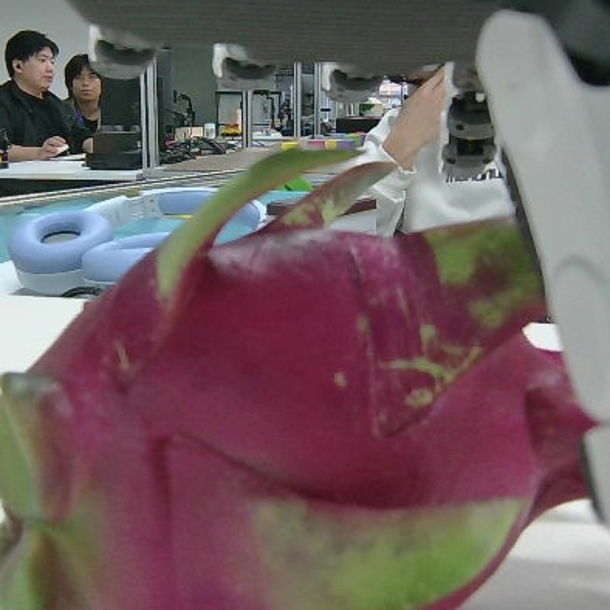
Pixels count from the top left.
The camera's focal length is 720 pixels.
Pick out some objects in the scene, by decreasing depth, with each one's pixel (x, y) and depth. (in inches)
1. blue ring-shaped object: [30, 253], 21.3 in
2. blue ring-shaped object: [106, 263], 19.6 in

